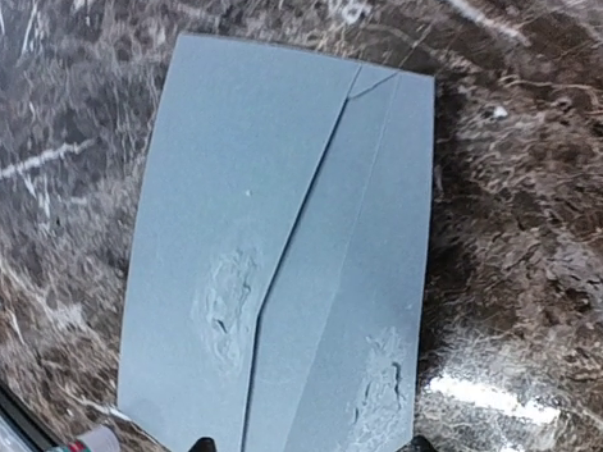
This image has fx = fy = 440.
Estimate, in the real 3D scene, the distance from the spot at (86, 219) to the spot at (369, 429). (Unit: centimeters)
About 19.3 centimetres.
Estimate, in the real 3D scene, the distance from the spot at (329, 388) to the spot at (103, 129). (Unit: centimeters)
About 18.0 centimetres.
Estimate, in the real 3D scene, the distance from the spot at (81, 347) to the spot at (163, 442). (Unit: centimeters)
About 8.5 centimetres.
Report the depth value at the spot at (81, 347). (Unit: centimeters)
Estimated at 25.7 centimetres.
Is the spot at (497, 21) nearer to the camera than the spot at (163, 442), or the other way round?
Closer: the spot at (497, 21)
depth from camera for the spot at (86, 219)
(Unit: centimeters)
Estimated at 23.9 centimetres.
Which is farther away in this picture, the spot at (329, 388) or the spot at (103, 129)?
My answer is the spot at (103, 129).
